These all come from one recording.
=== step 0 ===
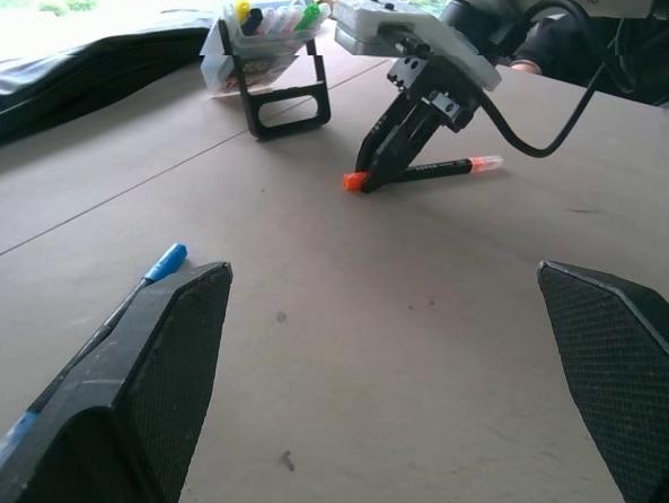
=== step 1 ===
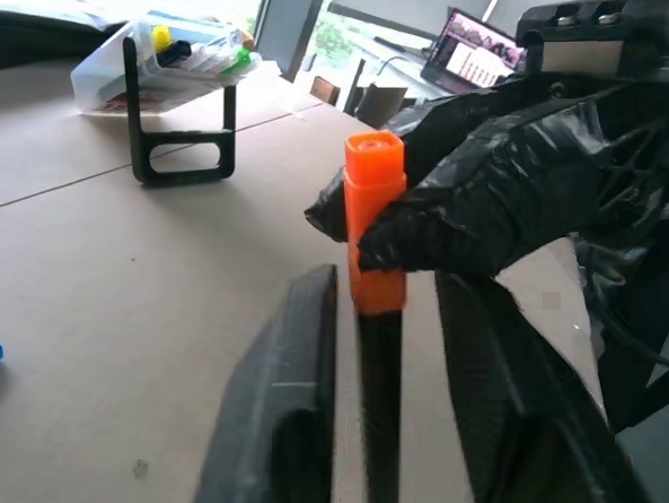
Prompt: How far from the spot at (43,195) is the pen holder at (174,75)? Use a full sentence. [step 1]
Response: The segment joining the pen holder at (174,75) and the spot at (43,195) has a length of 4.2 in.

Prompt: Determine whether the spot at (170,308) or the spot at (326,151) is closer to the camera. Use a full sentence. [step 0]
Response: The spot at (170,308) and the spot at (326,151) differ in depth, and the closer of them is the spot at (170,308).

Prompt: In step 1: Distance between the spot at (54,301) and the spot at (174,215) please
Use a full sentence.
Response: The actual distance between the spot at (54,301) and the spot at (174,215) is close to 4.1 in.

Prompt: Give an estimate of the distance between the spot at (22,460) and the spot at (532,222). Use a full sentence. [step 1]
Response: A straight line from the spot at (22,460) to the spot at (532,222) would be 7.1 in long.

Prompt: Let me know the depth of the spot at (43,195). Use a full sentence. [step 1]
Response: The spot at (43,195) is at a depth of 10.3 in.

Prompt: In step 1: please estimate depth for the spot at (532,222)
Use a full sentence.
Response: The depth of the spot at (532,222) is 3.1 in.

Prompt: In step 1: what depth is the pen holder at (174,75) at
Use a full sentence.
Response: Measured from the camera, the pen holder at (174,75) is 11.1 in away.

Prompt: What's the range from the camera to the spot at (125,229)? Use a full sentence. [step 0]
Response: The camera sees the spot at (125,229) at a depth of 11.0 in.

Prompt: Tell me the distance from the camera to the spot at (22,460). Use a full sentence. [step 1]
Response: From the look of it, the spot at (22,460) is 6.1 in from the camera.

